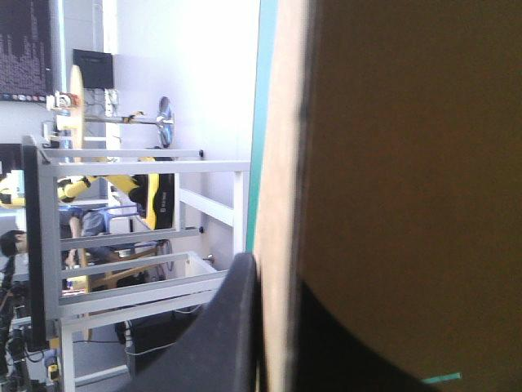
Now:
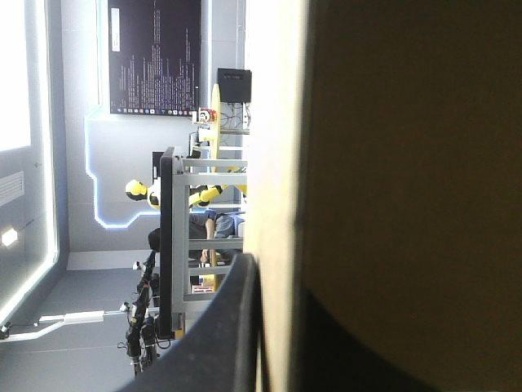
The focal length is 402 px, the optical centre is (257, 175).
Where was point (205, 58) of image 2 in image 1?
[56, 37]
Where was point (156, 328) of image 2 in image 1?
[27, 340]
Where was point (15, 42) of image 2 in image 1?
out of view
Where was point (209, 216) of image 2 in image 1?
[73, 213]
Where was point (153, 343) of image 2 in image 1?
[23, 357]
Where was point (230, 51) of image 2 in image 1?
[86, 31]
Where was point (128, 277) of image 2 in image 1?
out of view
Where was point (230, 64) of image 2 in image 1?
[86, 46]
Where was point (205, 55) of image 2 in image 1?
[56, 34]
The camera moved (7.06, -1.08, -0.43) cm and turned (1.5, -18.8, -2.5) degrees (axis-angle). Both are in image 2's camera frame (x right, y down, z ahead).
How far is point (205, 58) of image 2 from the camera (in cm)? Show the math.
Same point in image 1: (56, 37)
Lens distortion: small
Corrected for the turn = (56, 37) rotated by (-1.5, 18.8, 2.5) degrees = (208, 56)
Disparity in x = 208 - 205 = 3 px, too small to triangulate
Estimated depth: about 524.7 cm
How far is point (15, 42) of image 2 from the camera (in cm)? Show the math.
Same point in image 1: out of view, so can't triangulate
Estimated depth: about 421.4 cm
